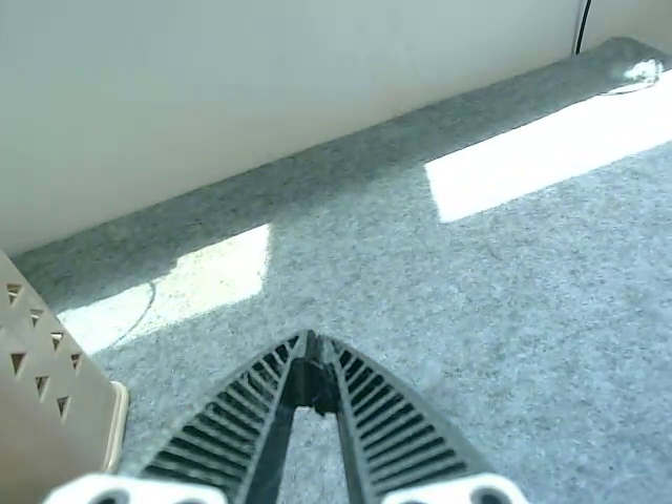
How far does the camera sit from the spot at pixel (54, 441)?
20.6 cm
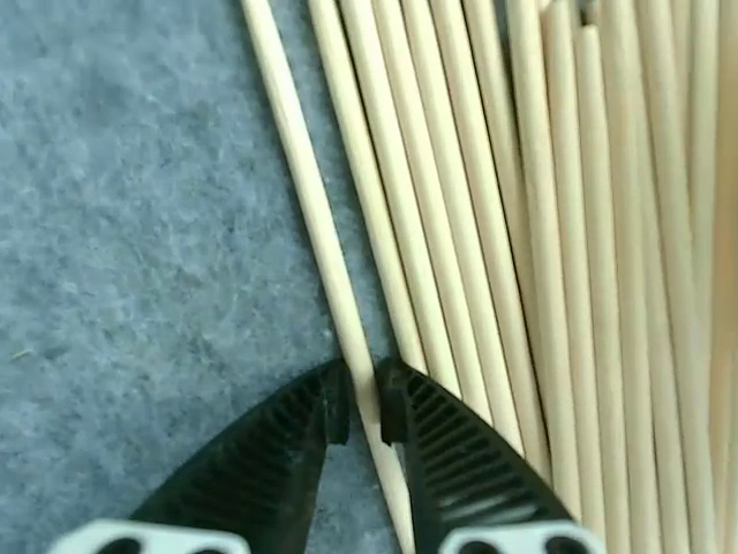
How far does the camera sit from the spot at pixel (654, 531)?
12.7 cm
